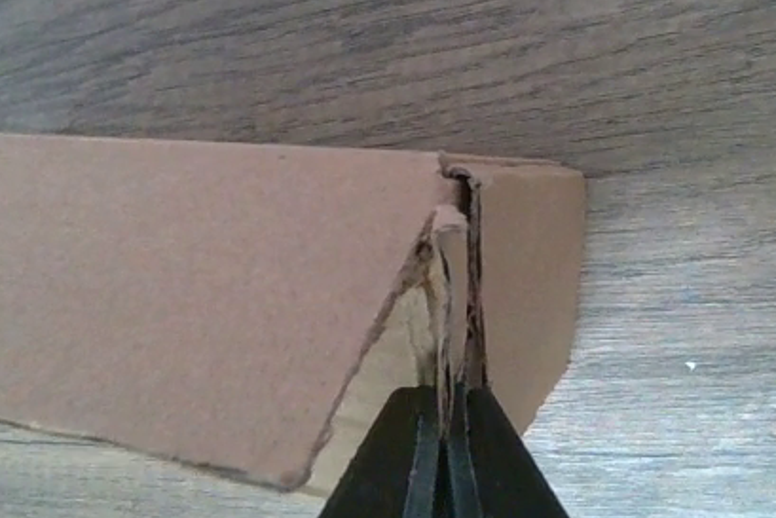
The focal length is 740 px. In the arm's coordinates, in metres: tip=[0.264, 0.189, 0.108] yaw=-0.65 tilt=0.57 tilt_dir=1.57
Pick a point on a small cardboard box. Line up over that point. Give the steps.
Small cardboard box: pixel (211, 304)
Going straight down, the gripper lands at: (571, 317)
Offset right in the picture ≈ -0.023 m
Offset up in the picture ≈ 0.017 m
Picture right, in the arm's axes = (cos(yaw), sin(yaw)) = (cos(-0.65), sin(-0.65)) = (0.796, -0.605)
Picture up, in the arm's axes = (-sin(yaw), cos(yaw)) = (0.605, 0.796)
Move = offset right × picture right + offset up × picture up = -0.023 × (0.796, -0.605) + 0.017 × (0.605, 0.796) = (-0.008, 0.027) m
New position = tip + move = (0.264, 0.189) + (-0.008, 0.027) = (0.256, 0.216) m
Length of the move = √((-0.008)² + 0.027²) = 0.028 m
Lined up before the move (within 0.02 m)? 0.028 ≥ 0.02, so no
